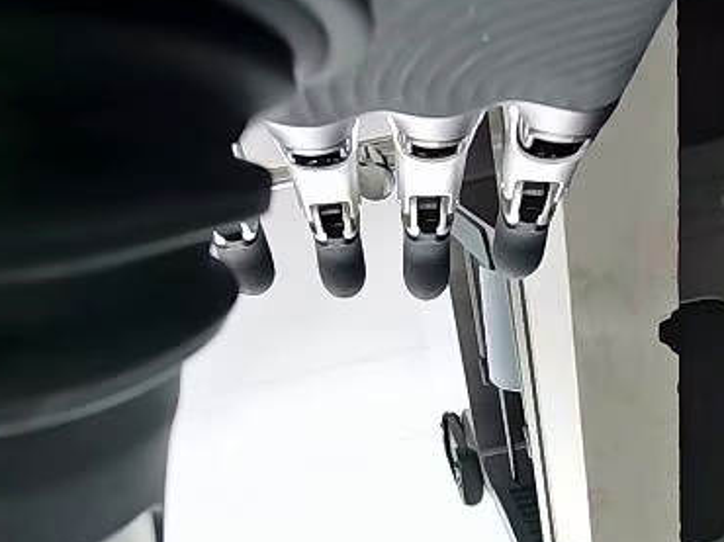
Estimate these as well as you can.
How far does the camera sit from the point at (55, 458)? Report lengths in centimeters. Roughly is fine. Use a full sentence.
Measured from the camera, the point at (55, 458) is 6 cm away.
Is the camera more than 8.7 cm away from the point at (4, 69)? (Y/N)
N
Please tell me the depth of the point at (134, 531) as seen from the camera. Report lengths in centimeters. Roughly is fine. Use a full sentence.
The point at (134, 531) has a depth from the camera of 6 cm.
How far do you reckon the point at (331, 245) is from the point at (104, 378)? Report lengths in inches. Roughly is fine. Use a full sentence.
The straight-line distance between the point at (331, 245) and the point at (104, 378) is 6 in.
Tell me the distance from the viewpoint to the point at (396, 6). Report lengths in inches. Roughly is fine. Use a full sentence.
From the lens, the point at (396, 6) is about 3 in away.
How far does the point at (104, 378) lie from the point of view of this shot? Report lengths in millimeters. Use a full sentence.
From the lens, the point at (104, 378) is about 56 mm away.
